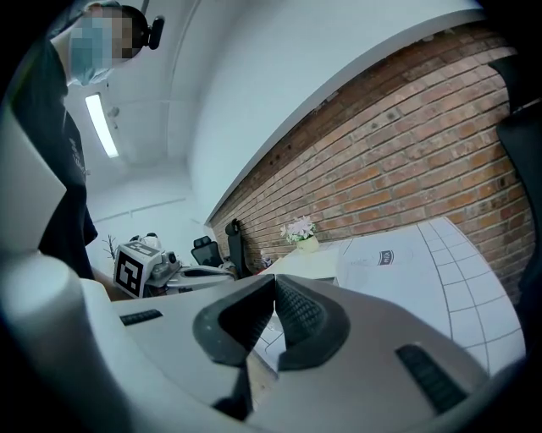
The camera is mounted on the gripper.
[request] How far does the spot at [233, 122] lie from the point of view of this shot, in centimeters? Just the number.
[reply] 90.7
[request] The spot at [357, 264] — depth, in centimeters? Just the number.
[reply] 36.9
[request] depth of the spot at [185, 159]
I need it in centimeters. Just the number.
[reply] 275.4
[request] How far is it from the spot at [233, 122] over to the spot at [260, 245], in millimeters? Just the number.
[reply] 1180
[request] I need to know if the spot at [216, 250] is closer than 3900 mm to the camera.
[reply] Yes
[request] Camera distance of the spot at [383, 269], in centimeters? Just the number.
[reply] 27.4
